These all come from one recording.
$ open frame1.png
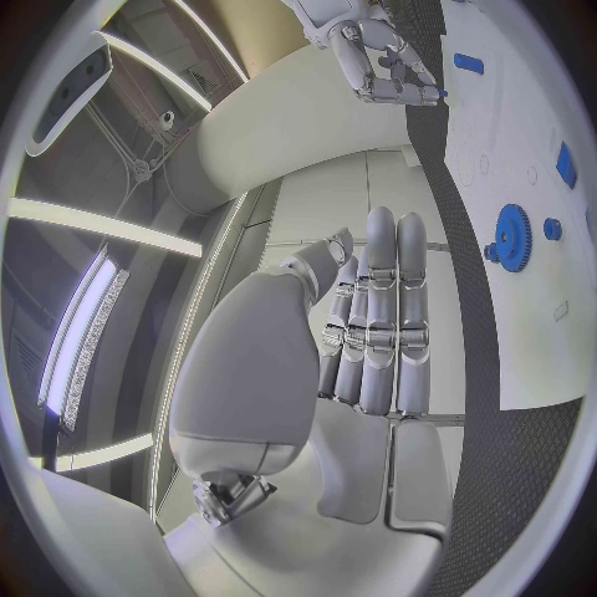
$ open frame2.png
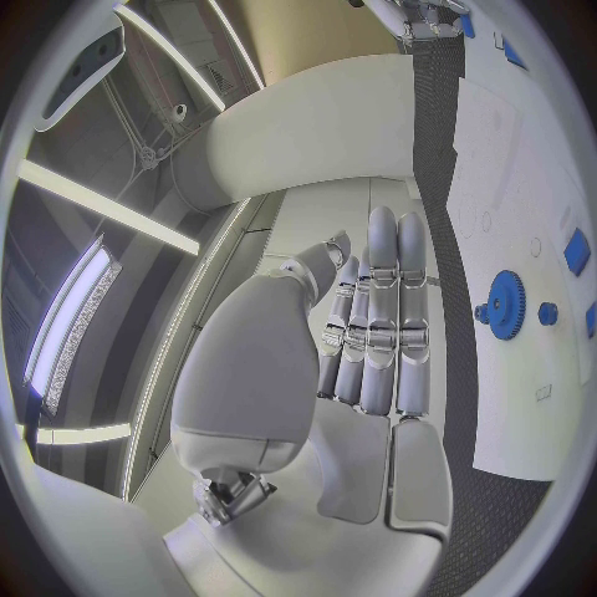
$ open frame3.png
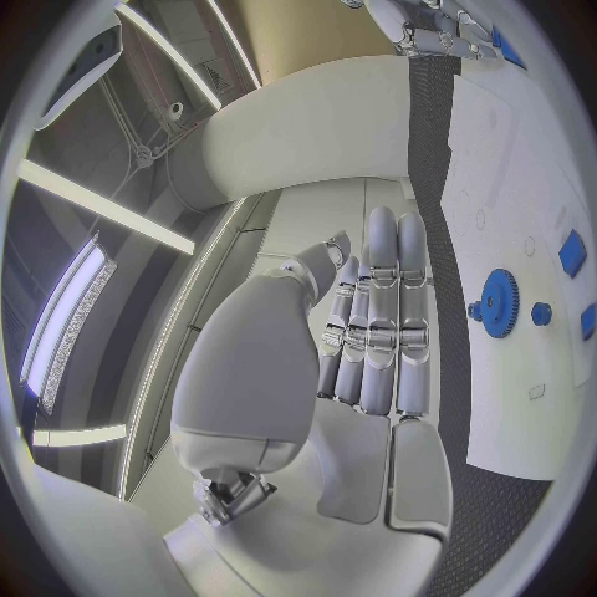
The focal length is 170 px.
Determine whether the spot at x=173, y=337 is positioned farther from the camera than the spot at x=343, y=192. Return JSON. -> {"value": false}
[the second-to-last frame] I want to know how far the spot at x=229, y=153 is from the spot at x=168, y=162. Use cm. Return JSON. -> {"value_cm": 86.1}
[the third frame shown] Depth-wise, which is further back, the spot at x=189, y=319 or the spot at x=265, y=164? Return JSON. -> {"value": "spot at x=189, y=319"}
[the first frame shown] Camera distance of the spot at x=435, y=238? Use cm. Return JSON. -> {"value_cm": 105.9}
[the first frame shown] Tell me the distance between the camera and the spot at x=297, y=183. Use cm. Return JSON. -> {"value_cm": 183.6}
